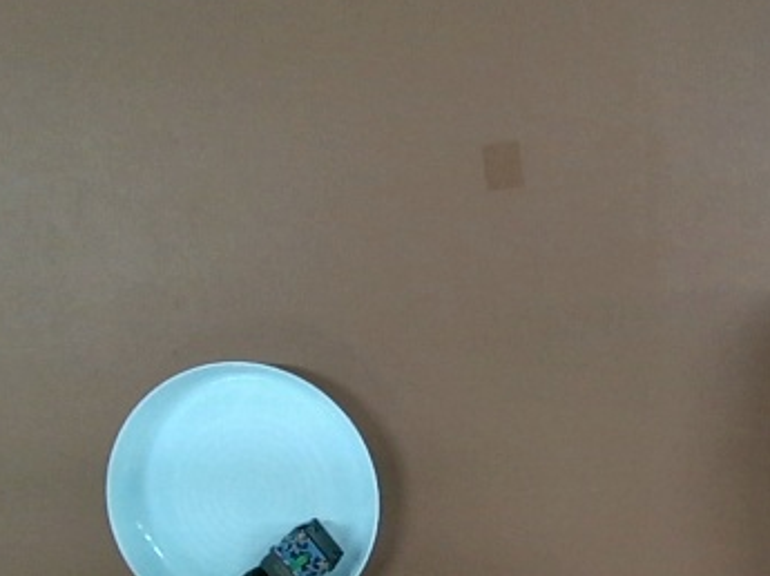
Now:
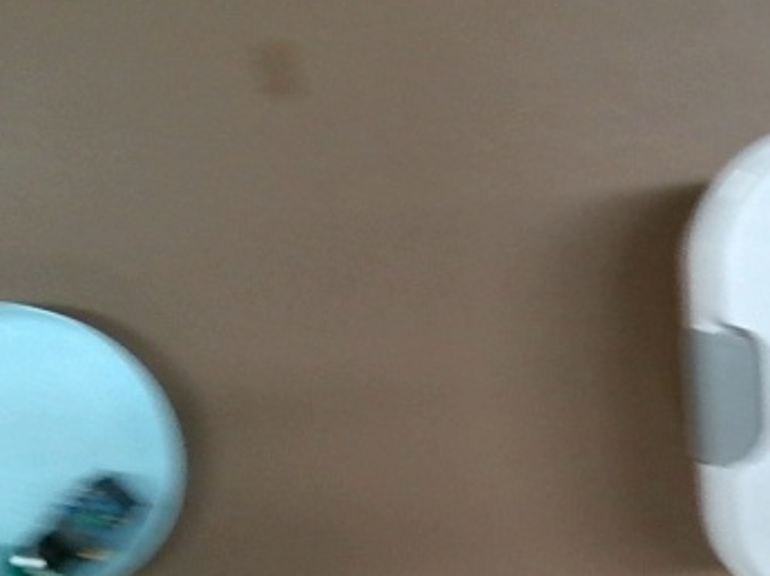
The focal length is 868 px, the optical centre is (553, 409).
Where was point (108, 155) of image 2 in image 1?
[347, 236]
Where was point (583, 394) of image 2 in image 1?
[762, 478]
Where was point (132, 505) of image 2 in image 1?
[336, 553]
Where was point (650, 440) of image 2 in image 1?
out of view
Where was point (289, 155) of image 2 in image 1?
[505, 242]
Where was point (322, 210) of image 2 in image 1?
[530, 293]
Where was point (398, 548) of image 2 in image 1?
out of view
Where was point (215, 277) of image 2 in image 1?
[428, 349]
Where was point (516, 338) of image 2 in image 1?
[701, 420]
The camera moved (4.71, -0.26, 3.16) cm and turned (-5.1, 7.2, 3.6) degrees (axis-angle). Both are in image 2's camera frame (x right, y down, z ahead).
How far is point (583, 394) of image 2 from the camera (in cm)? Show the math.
In image 1: (762, 478)
Lens distortion: small
Corrected for the turn = (762, 478) rotated by (5.1, -7.2, -3.6) degrees = (650, 390)
Parallax in x = 650 − 583 = 67 px
Pixels from centre = 650 − 553 = 97 px
Depth = (focal length × move right − pixels from centre × move ahead) / parallax = (868 × 4.71 − 97 × 3.16) / 67 = (4088.28 − 306.52) / 67 = 3781.76 / 67 = 56.4 cm
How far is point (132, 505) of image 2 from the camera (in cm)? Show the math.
In image 1: (336, 553)
Lens distortion: small
Corrected for the turn = (336, 553) rotated by (5.1, -7.2, -3.6) degrees = (227, 496)
Parallax in x = 227 − 132 = 95 px
Pixels from centre = 227 − 553 = -326 px
Depth = (focal length × move right − pixels from centre × move ahead) / parallax = (868 × 4.71 − (-326) × 3.16) / 95 = (4088.28 − (-1030.16)) / 95 = 5118.44 / 95 = 53.9 cm
